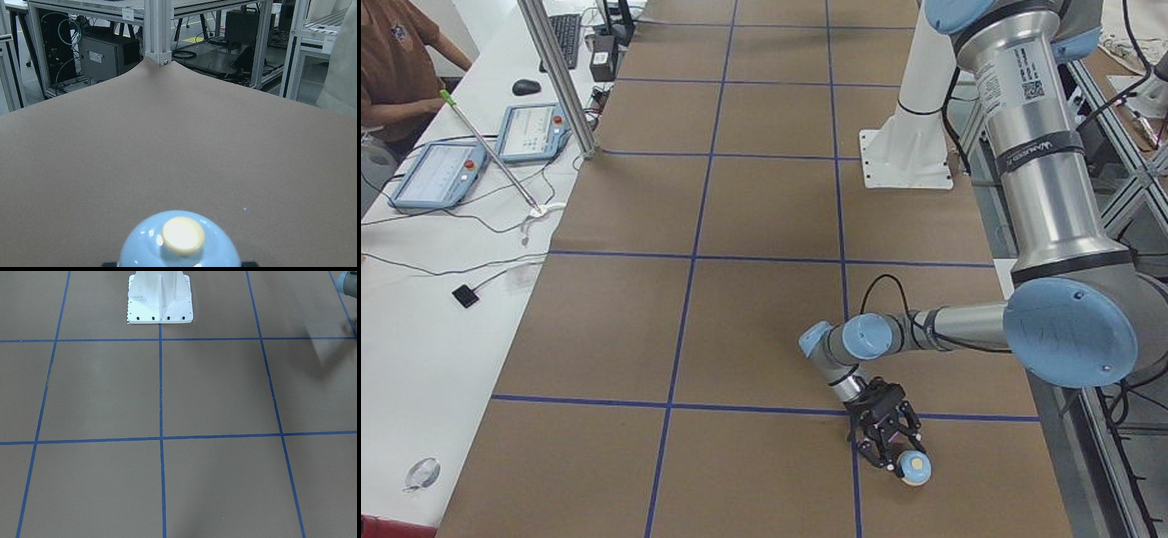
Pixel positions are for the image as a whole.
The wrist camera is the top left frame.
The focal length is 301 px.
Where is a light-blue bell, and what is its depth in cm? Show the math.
Pixel: (181, 241)
Edges: (127, 238), (229, 238)
Size in the image = 229 - 127 = 102 px
Real size ≈ 5.3 cm
Distance = focal length · real size / size in the image = 301 · 5.3 / 102 = 15.6 cm
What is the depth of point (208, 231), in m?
0.154
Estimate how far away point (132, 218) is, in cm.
22.4
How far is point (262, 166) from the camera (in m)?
0.277
